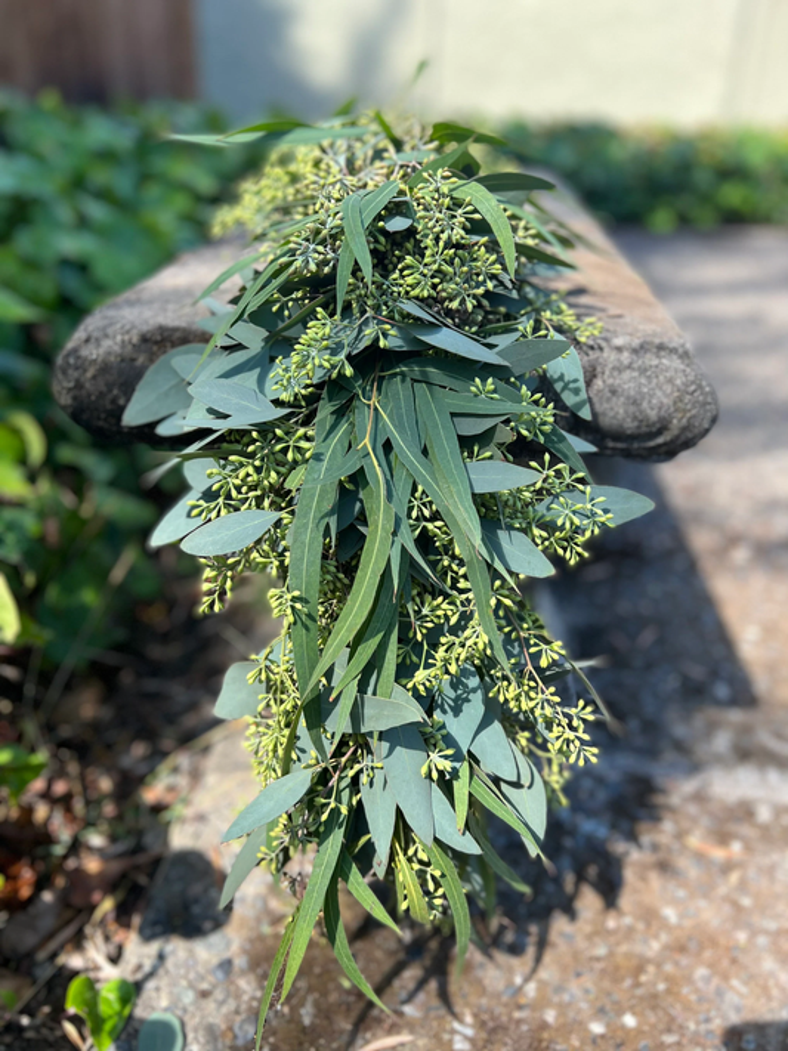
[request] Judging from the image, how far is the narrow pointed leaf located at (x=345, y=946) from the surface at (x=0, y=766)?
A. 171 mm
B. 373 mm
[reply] B
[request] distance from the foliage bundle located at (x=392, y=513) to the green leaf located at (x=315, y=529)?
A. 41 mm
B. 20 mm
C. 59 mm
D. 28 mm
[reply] A
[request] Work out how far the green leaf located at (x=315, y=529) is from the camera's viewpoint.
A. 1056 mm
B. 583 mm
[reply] B
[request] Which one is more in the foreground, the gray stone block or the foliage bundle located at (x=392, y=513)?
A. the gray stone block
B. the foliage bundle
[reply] B
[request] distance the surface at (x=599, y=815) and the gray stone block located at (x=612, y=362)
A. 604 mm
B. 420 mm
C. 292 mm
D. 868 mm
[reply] B
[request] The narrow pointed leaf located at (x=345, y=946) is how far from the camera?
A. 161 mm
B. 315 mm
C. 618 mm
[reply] C
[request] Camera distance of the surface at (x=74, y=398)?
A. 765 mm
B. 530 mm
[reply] A
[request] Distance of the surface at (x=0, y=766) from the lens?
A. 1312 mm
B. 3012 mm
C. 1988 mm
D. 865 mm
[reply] D
